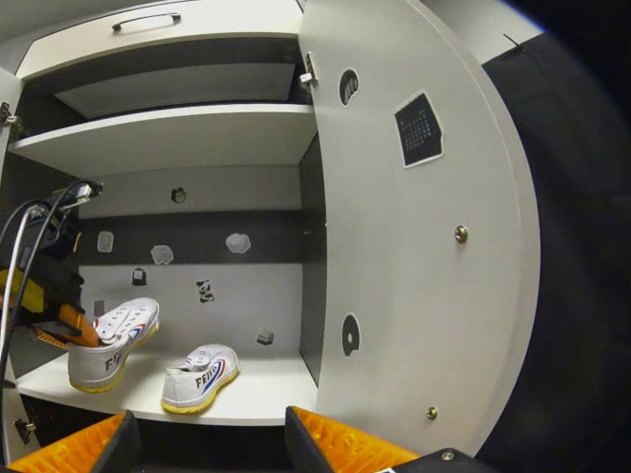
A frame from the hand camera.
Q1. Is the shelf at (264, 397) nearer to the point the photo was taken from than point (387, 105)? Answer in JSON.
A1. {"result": false}

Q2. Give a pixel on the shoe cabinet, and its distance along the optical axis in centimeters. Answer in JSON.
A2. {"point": [414, 238], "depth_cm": 18}

